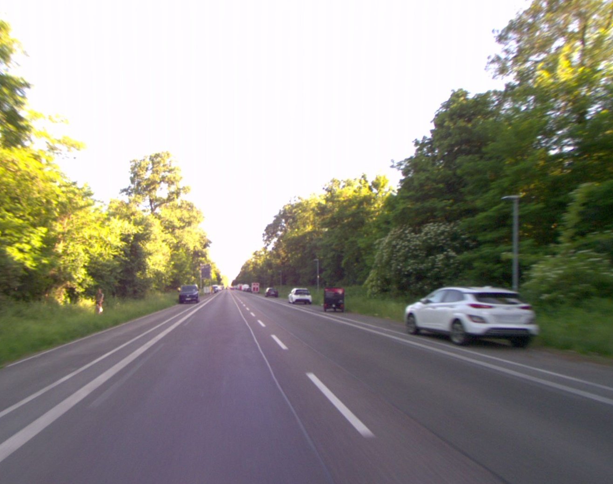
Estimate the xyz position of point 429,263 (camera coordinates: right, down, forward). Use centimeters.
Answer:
(708, 140, 2736)

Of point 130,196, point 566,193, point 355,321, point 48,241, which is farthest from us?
point 130,196

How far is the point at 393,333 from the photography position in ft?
50.3

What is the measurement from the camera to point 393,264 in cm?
2972

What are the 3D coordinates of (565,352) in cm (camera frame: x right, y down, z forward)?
(613, 277, 1144)

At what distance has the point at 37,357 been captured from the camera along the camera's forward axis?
386 inches

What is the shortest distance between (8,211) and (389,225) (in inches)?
1012

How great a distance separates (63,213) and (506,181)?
87.8ft

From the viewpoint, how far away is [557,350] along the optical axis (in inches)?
470

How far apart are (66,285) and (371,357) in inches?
889

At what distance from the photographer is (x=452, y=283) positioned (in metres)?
26.9

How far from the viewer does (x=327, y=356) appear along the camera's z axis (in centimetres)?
982

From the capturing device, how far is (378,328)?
17445 mm

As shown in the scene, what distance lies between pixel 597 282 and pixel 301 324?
42.2 feet

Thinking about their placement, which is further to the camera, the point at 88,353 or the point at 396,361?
the point at 88,353

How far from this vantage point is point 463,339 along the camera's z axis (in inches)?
455

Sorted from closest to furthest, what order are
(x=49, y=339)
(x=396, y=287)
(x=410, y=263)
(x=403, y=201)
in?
(x=49, y=339) < (x=410, y=263) < (x=403, y=201) < (x=396, y=287)

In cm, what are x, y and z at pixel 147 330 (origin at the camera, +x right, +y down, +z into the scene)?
(-646, 353, 1596)

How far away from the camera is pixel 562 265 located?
1959 centimetres

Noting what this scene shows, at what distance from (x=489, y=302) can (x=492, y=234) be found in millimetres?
14657

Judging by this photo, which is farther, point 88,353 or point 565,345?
point 565,345

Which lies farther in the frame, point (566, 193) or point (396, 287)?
point (396, 287)

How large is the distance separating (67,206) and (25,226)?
7.55 metres
